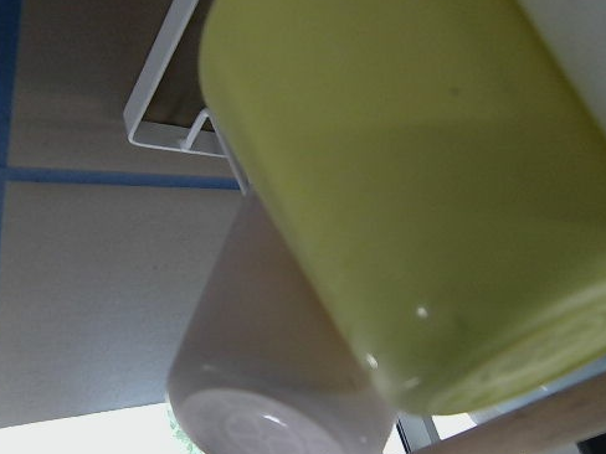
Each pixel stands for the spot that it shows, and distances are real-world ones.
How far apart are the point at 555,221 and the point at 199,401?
91 millimetres

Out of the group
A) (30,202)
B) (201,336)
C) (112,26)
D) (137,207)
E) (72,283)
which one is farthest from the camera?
(72,283)

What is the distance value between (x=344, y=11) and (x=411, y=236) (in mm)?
39

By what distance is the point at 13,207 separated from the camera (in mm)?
276

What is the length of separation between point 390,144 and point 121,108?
18.2 cm

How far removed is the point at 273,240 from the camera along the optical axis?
0.133 m

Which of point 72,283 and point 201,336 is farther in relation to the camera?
point 72,283

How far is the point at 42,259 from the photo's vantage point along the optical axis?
321 mm

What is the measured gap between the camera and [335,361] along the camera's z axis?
0.124m

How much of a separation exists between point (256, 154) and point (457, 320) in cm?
5.1

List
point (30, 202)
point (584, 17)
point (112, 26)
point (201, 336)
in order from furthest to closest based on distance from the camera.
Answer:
point (30, 202) → point (112, 26) → point (201, 336) → point (584, 17)

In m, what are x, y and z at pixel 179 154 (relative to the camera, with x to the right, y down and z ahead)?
(-0.060, -0.035, 0.279)

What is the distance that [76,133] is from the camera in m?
0.247

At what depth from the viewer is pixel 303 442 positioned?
0.132m

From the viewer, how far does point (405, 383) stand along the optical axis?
0.293 ft

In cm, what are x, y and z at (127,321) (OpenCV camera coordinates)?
(-13.1, 7.1, 42.4)

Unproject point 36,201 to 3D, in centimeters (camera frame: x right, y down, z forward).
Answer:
(-12.9, -1.2, 27.7)

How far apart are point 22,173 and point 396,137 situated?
220 millimetres

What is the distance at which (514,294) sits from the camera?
0.261 feet

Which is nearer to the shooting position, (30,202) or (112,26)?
(112,26)

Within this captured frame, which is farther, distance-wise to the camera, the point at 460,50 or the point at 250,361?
the point at 250,361

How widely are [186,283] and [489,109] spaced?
1.105 feet

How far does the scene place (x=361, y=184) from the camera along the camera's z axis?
0.091 metres
